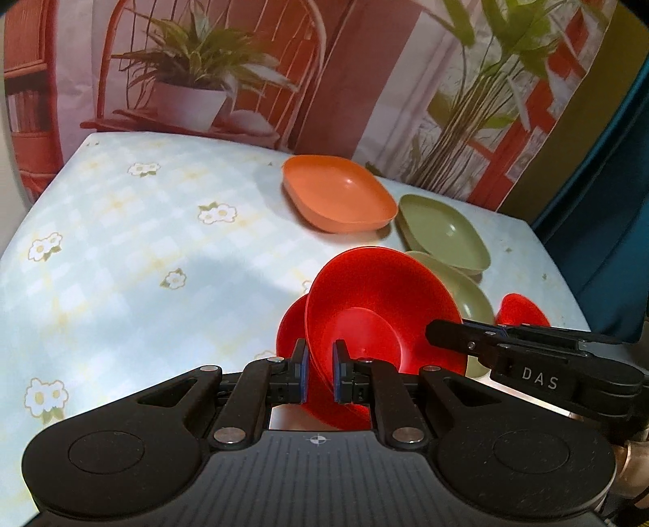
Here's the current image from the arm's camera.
**From the camera, how far is the point at 561,314, in centimeters?**
43.2

**From the camera, how far is the point at 168,320, in centimeters?**
22.5

**From the camera, how far is the point at 538,187, in centimeters?**
57.2

